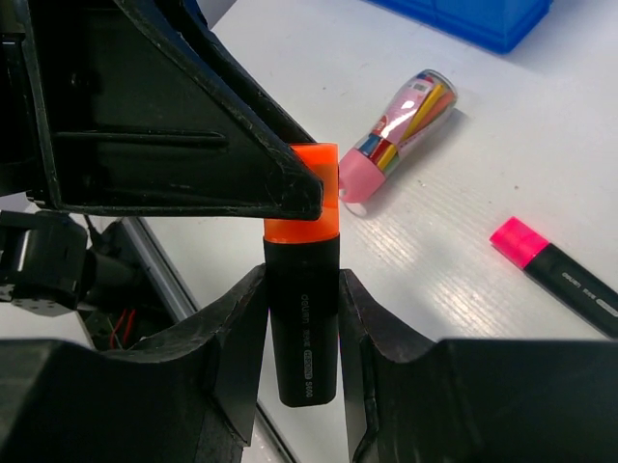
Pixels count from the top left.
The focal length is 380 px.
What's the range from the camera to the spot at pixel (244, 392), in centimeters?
~9.0 centimeters
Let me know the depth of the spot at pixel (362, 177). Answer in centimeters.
~32.9 centimeters
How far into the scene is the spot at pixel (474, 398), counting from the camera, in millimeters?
~31 millimeters
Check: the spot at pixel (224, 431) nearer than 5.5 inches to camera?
Yep
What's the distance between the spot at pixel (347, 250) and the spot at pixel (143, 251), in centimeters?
~25.9 centimeters
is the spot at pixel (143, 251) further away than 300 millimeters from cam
Yep
